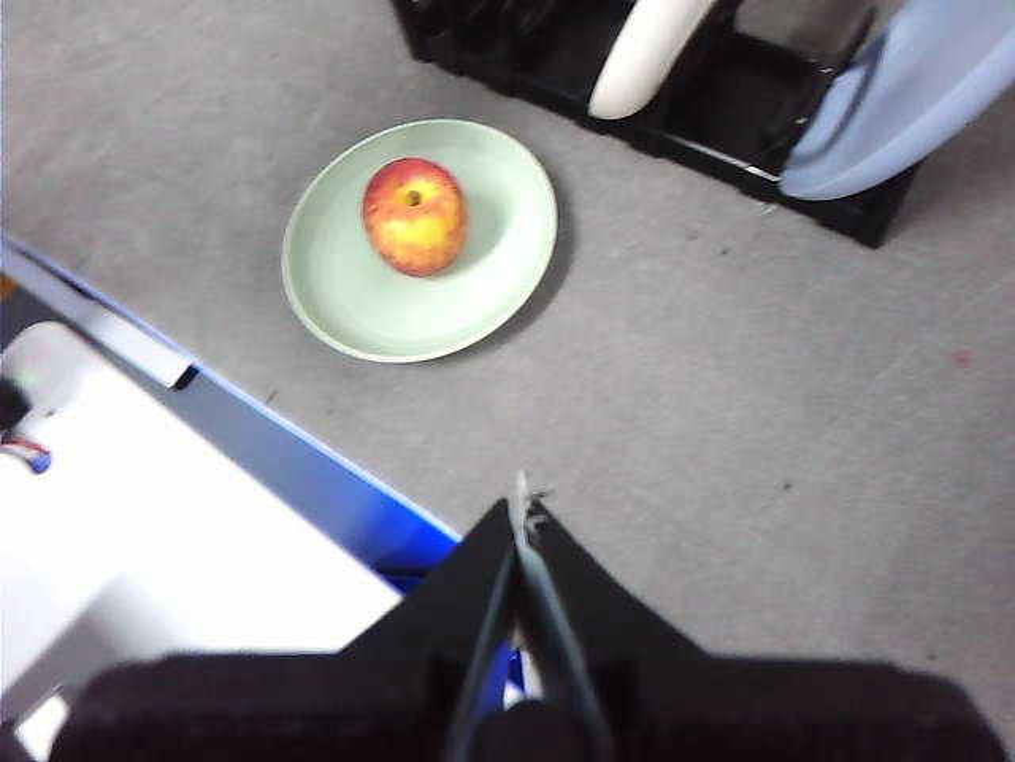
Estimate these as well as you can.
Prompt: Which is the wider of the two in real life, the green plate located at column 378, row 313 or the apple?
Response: green plate

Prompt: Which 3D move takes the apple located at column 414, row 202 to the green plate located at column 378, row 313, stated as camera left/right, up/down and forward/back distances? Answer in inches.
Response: left by 1.2 / down by 2.8 / forward by 1.4

